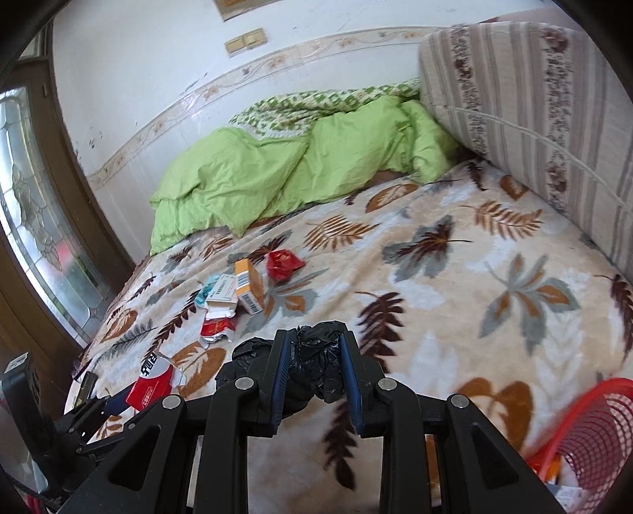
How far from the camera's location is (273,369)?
88 millimetres

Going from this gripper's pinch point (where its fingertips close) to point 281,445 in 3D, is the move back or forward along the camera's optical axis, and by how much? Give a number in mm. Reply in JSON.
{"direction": "forward", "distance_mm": 60}

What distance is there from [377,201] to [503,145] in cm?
34.4

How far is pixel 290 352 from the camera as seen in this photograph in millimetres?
119

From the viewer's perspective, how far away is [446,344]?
21.3 centimetres

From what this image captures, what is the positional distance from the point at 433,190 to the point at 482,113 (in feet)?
0.777

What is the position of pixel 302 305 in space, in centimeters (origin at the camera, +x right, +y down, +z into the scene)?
(-1.4, 4.8, 35.1)

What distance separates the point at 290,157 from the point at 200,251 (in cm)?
38.3

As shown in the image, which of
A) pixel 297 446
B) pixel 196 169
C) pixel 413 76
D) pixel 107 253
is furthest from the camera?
pixel 107 253

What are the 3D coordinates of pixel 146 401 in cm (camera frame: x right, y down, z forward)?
(-13.9, 10.8, 14.8)

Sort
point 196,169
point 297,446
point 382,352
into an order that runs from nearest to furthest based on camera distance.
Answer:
point 297,446 < point 382,352 < point 196,169

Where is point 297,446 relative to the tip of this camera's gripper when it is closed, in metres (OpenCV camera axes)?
(-0.015, 0.125, 0.055)

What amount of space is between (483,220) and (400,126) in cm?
41.4

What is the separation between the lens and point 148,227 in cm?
109.2

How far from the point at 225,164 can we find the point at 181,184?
0.171 meters

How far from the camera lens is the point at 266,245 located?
0.541m

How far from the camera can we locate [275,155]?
0.645m

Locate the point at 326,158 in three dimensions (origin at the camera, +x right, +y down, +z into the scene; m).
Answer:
(0.041, -0.326, 0.640)

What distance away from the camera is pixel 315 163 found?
25.62 inches

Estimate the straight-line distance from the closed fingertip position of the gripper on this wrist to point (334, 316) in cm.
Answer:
18.2

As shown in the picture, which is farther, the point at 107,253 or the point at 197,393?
the point at 107,253

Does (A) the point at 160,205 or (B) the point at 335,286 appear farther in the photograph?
(A) the point at 160,205

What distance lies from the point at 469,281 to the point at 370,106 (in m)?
0.626

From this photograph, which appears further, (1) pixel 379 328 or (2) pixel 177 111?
(2) pixel 177 111

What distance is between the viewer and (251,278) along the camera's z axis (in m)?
0.387

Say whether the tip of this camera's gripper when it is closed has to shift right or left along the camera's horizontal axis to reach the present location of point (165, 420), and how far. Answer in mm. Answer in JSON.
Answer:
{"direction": "left", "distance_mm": 45}

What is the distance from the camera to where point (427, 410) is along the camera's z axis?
65 mm
